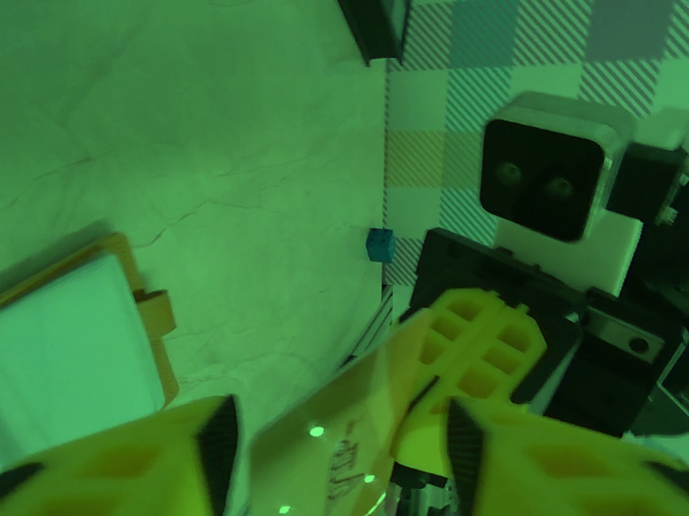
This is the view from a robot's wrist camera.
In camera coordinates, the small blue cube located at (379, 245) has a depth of 57.4 centimetres.
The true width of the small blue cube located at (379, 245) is 4.5 centimetres.
